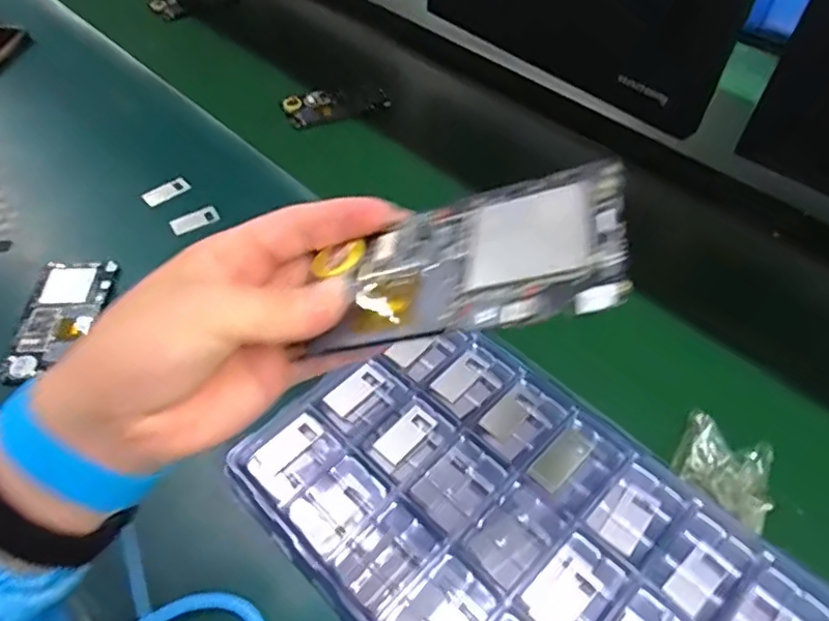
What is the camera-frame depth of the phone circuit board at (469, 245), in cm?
22.4
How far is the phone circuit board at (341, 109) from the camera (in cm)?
73.5
